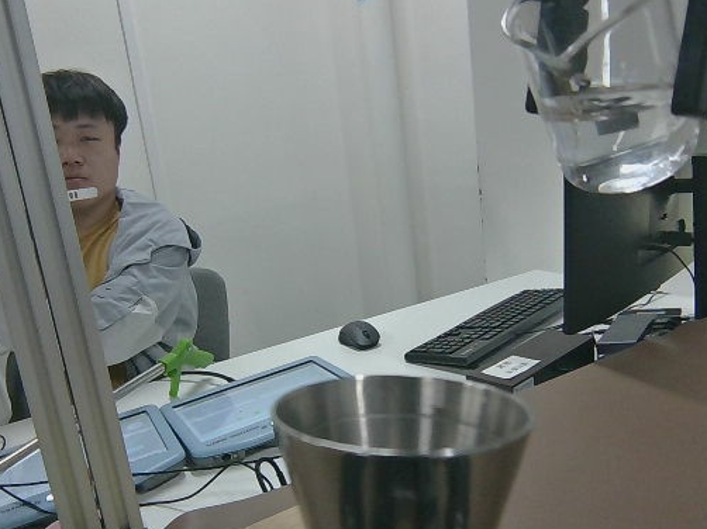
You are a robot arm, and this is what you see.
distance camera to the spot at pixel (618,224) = 0.92 meters
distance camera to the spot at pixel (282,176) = 2.68 meters
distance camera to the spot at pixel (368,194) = 2.76 meters
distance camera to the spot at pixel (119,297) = 1.15 meters
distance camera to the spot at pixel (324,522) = 0.21 meters
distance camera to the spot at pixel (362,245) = 2.87 meters
